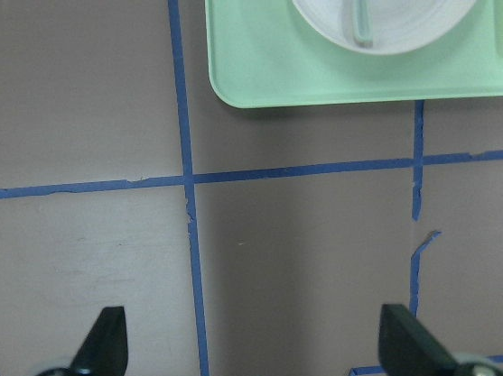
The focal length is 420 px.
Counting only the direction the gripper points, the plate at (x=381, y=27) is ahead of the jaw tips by 29.3 centimetres.
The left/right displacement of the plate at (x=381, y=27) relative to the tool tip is 13.7 centimetres to the right.
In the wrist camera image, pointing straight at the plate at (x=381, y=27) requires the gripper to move up.
